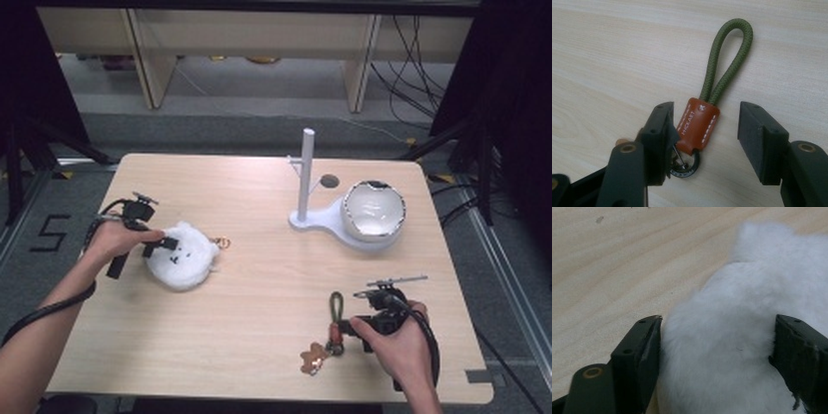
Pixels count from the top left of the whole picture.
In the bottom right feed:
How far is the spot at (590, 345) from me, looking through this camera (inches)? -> 4.1
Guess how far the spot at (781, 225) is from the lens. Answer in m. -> 0.121
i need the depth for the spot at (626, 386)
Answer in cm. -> 6.5
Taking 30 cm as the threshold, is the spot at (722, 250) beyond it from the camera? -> no
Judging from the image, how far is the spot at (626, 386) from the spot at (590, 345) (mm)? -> 49
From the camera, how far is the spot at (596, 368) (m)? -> 0.063
